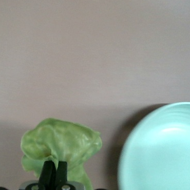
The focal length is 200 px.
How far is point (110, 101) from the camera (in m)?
0.294
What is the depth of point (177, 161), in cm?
30.0
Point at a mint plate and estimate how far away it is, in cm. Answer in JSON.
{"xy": [176, 164], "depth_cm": 30.0}
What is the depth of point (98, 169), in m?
0.290
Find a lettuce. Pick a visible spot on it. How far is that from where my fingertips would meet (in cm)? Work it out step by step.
Where the fingertips would meet: pixel (55, 179), depth ~ 16.4 cm
Lettuce: pixel (61, 144), depth ~ 14.6 cm
Forward = object depth - fingertip depth = 14.6 - 16.4 = -1.8 cm
Right of the fingertips ~ 0.6 cm
Down from the fingertips ~ -3.2 cm
Distance = sqrt(forward**2 + right**2 + down**2) = sqrt((-1.8)**2 + 0.6**2 + (-3.2)**2) = 3.7 cm
